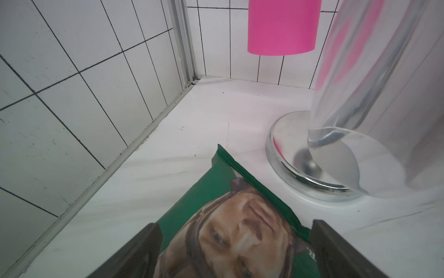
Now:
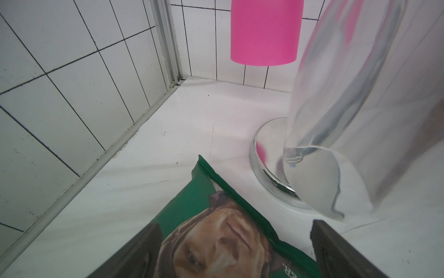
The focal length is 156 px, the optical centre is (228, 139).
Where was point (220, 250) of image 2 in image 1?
[244, 230]
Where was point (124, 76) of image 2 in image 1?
[144, 76]
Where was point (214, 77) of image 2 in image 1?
[228, 75]
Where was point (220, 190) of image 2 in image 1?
[241, 177]
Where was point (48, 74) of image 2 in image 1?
[80, 73]
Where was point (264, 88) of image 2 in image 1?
[278, 84]
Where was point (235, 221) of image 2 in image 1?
[257, 205]
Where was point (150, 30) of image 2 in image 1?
[168, 32]
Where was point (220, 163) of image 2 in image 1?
[237, 156]
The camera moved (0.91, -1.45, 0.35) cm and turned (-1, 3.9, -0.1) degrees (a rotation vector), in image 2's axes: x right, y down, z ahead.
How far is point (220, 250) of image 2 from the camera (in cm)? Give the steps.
Same point in image 1: (244, 230)
Lens distortion: small, but non-square pixels can throw off triangulation
Depth by eye ≈ 11.3 cm
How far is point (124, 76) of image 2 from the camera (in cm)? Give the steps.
Same point in image 1: (144, 76)
Lens distortion: small
Corrected for the turn = (144, 76) rotated by (1, -3.9, 0.1) degrees = (129, 70)
Disparity in y = 70 - 76 = -6 px, too small to triangulate
Depth by eye ≈ 32.1 cm
